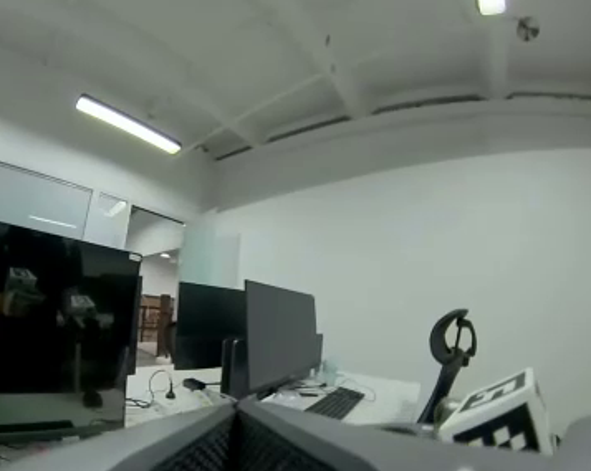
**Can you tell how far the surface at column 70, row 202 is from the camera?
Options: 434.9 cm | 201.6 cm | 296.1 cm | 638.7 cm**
201.6 cm

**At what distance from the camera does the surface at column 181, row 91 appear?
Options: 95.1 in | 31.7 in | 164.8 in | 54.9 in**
95.1 in

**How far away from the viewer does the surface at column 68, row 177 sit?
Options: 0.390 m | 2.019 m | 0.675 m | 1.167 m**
2.019 m

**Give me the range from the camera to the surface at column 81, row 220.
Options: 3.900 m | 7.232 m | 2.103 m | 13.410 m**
2.103 m

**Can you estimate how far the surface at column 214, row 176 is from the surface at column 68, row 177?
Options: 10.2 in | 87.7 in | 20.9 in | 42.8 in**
87.7 in

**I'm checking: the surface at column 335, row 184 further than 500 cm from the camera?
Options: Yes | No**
No

